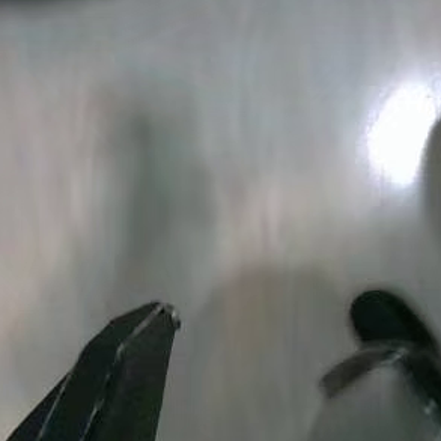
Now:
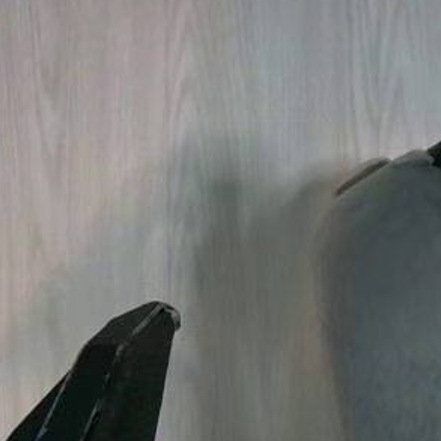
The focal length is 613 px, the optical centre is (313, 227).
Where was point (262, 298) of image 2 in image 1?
[188, 322]
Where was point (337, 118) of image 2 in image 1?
[223, 172]
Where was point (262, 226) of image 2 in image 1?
[178, 266]
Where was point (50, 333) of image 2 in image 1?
[18, 377]
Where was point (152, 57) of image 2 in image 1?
[62, 141]
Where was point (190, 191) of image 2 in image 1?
[114, 247]
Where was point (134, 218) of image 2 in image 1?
[72, 275]
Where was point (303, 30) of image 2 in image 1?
[184, 105]
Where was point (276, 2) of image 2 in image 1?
[158, 83]
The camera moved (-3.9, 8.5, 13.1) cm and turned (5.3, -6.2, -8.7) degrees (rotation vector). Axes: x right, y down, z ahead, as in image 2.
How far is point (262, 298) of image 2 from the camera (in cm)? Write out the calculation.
In image 1: (188, 322)
Lens distortion: small
Without the rotation = (188, 322) rotated by (-5.3, 6.2, 8.7) degrees = (237, 364)
Disparity in y = 364 − 298 = 66 px
Pixels from centre = 364 − 227 = 137 px
Depth = (focal length × move down − pixels from centre × move ahead) / disparity = (613 × 8.5 − 137 × 13.1) / 66 = (5210.5 − 1794.7) / 66 = 3415.8 / 66 = 51.8 cm
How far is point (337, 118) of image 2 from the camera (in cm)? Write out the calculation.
In image 1: (223, 172)
Lens distortion: small
Without the rotation = (223, 172) rotated by (-5.3, 6.2, 8.7) degrees = (295, 221)
Disparity in y = 221 − 118 = 103 px
Pixels from centre = 221 − 227 = -6 px
Depth = (focal length × move down − pixels from centre × move ahead) / disparity = (613 × 8.5 − (-6) × 13.1) / 103 = (5210.5 − (-78.6)) / 103 = 5289.1 / 103 = 51.4 cm
